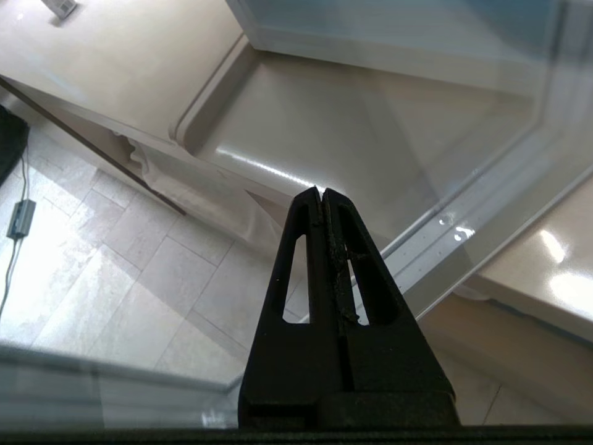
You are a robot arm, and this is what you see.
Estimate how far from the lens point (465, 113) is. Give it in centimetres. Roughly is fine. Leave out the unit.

36

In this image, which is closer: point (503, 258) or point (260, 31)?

point (503, 258)

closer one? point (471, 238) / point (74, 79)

point (471, 238)

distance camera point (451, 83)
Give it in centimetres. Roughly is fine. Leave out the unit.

38

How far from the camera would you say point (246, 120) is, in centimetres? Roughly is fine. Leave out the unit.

48

